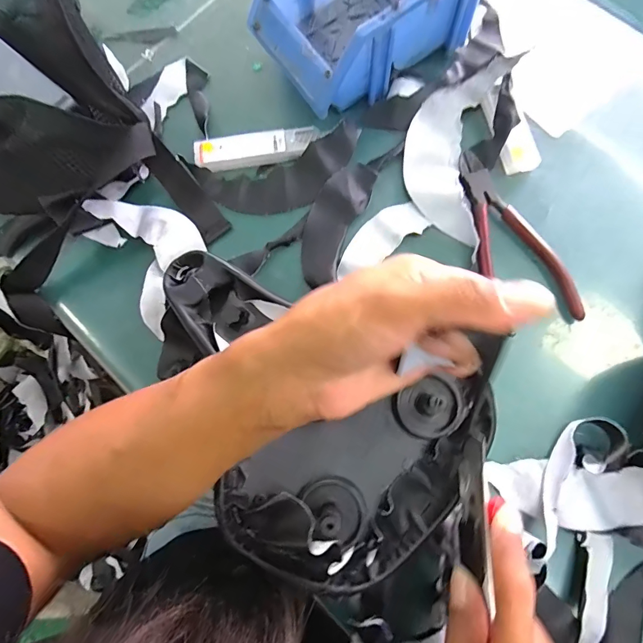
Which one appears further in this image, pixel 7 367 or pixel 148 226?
pixel 7 367

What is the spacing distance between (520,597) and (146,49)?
20.04 inches

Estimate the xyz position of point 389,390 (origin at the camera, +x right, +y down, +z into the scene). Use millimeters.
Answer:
(35, 35, 201)

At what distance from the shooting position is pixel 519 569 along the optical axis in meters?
0.191

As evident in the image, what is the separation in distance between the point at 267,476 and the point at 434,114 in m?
0.319

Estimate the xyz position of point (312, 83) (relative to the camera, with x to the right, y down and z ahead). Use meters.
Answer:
(-0.007, -0.194, 0.323)

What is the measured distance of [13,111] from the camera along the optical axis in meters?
0.290

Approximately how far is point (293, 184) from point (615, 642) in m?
0.396

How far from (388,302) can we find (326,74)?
0.245 metres

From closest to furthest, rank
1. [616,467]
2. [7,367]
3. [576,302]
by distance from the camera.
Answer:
[616,467] → [576,302] → [7,367]

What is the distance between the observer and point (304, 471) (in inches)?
9.90

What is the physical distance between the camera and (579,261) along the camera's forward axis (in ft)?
1.055

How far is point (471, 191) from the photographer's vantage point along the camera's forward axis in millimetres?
323

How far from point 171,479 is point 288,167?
0.258 meters

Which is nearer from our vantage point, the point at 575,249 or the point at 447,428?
the point at 447,428

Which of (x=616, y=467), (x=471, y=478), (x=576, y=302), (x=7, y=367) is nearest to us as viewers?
(x=471, y=478)

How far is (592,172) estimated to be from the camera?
0.334 m

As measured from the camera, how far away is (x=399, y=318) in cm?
15.3

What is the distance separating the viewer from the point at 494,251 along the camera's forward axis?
0.324m

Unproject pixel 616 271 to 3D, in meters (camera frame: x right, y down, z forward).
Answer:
(0.238, -0.040, 0.319)

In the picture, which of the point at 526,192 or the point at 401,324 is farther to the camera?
the point at 526,192

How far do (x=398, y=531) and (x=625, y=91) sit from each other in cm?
40.2

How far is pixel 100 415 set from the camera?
0.223 metres
